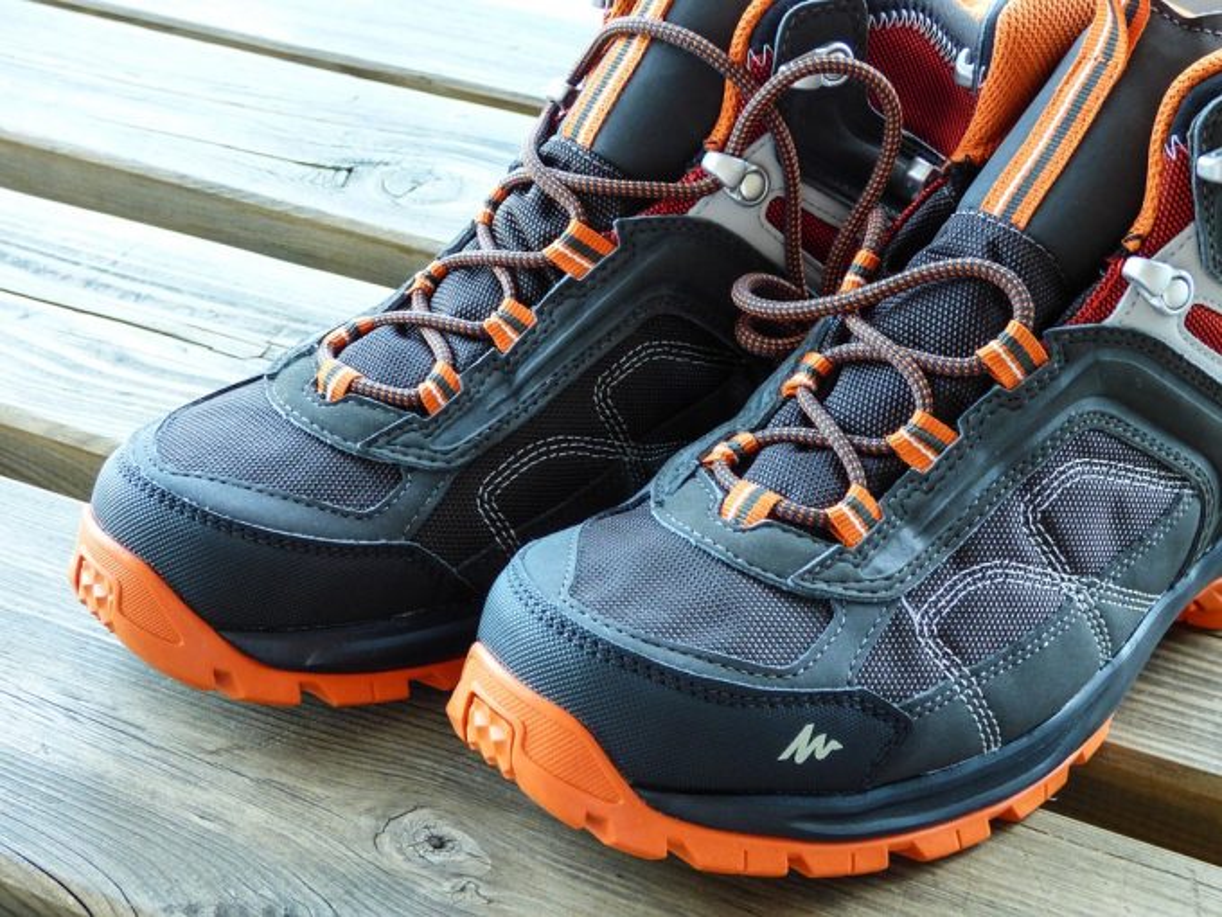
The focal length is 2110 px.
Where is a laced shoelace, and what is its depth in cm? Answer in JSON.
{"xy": [592, 240], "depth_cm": 59.4}
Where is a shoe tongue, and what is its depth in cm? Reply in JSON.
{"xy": [1000, 240], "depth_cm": 54.9}
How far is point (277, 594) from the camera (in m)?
0.567
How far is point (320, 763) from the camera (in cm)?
57.5
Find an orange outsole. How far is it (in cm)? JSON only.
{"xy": [656, 833], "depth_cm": 52.4}
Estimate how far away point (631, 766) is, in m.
0.517
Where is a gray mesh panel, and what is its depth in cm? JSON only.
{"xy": [689, 594], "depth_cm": 53.1}
